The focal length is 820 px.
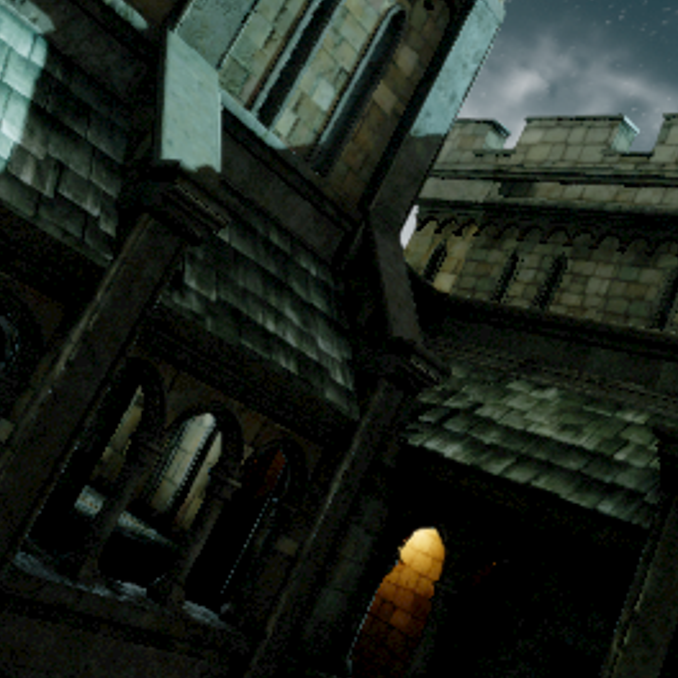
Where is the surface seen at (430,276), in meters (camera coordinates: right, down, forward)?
(1.88, -1.32, 16.55)

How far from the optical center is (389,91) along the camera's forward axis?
10.1m

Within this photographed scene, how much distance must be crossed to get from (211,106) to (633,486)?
5197 millimetres

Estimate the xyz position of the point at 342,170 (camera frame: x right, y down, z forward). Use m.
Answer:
(0.06, -2.06, 9.82)

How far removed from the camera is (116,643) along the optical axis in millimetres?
7377

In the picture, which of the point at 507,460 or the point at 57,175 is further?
the point at 507,460

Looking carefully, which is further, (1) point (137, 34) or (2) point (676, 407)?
(2) point (676, 407)

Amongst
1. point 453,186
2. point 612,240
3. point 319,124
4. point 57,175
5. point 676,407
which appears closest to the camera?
point 57,175

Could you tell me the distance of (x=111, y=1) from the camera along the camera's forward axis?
24.4 ft

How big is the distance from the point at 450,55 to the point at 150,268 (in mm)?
5636

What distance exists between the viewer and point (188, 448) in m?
16.9

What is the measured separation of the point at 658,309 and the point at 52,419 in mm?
9706

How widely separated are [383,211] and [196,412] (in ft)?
12.3

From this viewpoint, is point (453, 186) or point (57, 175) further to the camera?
point (453, 186)

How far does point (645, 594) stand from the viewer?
20.7ft

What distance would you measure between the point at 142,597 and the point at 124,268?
10.3ft

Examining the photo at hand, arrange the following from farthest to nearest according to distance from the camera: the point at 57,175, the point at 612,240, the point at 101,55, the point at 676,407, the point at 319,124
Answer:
the point at 612,240 → the point at 319,124 → the point at 676,407 → the point at 101,55 → the point at 57,175

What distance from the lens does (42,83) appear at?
6.83 m

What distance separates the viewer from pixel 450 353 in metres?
10.4

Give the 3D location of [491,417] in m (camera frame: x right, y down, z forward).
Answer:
(1.66, 0.82, 8.82)

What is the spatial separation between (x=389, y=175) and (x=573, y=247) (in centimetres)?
568

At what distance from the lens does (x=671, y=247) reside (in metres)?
13.1

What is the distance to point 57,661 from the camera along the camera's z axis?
23.1 ft
